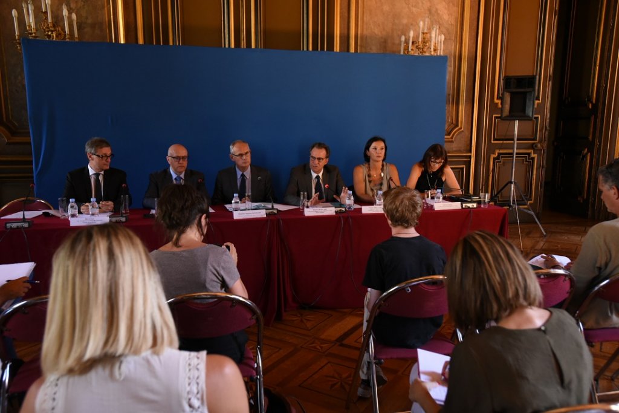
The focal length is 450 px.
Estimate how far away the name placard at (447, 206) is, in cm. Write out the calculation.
Endpoints: (433, 205), (461, 204)
True size: about 19.2 cm
Size in pixels = sqrt((461 - 433)^2 + (205 - 204)^2) = 28 px
Depth = focal length * true size / size in pixels = 450 * 19.2 / 28 = 308.6 cm
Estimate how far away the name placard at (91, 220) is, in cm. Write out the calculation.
Endpoints: (69, 220), (109, 218)
True size: about 24.0 cm
Size in pixels = sqrt((109 - 69)^2 + (220 - 218)^2) = 40 px
Depth = focal length * true size / size in pixels = 450 * 24.0 / 40 = 270.0 cm
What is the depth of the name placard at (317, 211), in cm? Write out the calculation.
Endpoints: (303, 211), (335, 211)
True size: about 20.8 cm
Size in pixels = 335 - 303 = 32 px
Depth = focal length * true size / size in pixels = 450 * 20.8 / 32 = 292.5 cm
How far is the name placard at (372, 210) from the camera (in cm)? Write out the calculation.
Endpoints: (361, 210), (383, 209)
True size: about 14.7 cm
Size in pixels = sqrt((383 - 361)^2 + (210 - 209)^2) = 22 px
Depth = focal length * true size / size in pixels = 450 * 14.7 / 22 = 300.7 cm
